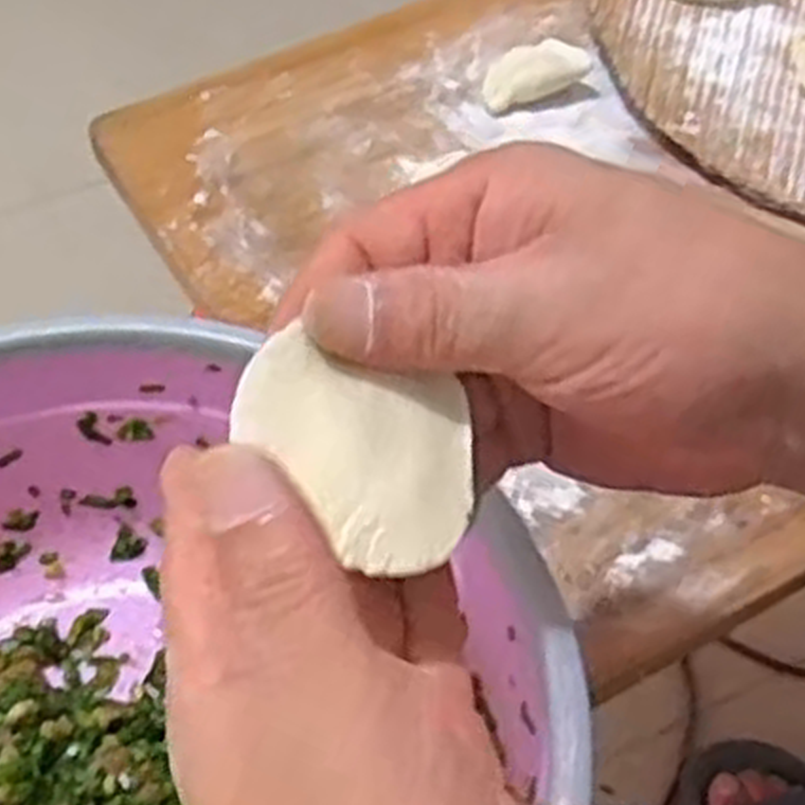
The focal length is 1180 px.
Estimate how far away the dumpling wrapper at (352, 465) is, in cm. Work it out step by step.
Opposite edges: (230, 412), (475, 501)
Actual span ~ 6.0 cm
Apparent span = sqrt((475 - 230)**2 + (501 - 412)**2) = 261 px
Depth = focal length * actual span / apparent span = 1180 * 6.0 / 261 = 27.1 cm
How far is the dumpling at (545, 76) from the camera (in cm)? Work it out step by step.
Opposite edges: (480, 93), (595, 60)
Actual span ~ 6.1 cm
Apparent span = sqrt((595 - 480)**2 + (93 - 60)**2) = 120 px
Depth = focal length * actual span / apparent span = 1180 * 6.1 / 120 = 60.0 cm
